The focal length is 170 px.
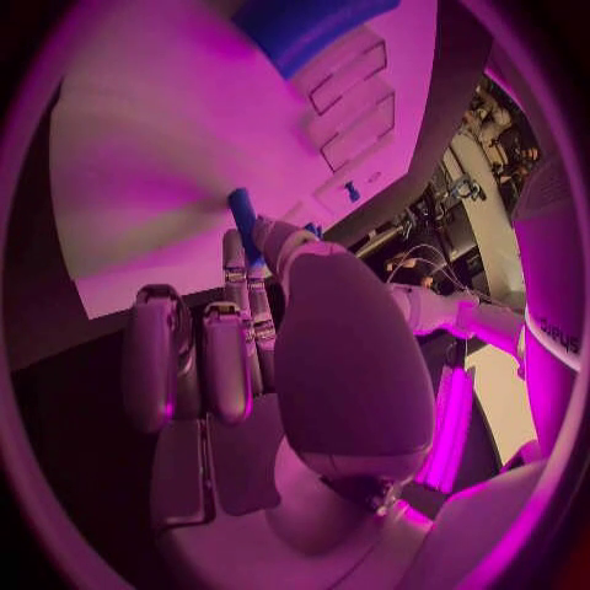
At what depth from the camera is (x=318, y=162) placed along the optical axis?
0.14m

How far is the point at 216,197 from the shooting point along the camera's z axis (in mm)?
116

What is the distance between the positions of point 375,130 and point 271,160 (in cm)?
9.0

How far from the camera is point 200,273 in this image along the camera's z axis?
21.4 cm

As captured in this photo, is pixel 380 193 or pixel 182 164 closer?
pixel 182 164

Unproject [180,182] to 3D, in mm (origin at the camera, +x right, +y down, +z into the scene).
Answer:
(-74, -59, 84)

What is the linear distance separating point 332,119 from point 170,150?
103 mm

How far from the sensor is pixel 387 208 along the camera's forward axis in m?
0.42

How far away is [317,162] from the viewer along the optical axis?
142mm

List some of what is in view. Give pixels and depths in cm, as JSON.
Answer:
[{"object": "small blue peg", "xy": [245, 220], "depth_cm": 11.6}]

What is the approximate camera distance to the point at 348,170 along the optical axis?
162mm

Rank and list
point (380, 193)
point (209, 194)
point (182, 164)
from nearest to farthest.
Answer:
point (182, 164)
point (209, 194)
point (380, 193)

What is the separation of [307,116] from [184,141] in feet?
0.27

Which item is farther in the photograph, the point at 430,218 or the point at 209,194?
the point at 430,218

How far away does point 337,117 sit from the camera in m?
0.09

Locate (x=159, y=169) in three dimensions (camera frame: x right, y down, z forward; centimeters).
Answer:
(-7.7, -5.8, 6.7)

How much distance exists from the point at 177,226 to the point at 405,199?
57.9 cm

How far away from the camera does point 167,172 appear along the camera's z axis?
7.3 centimetres
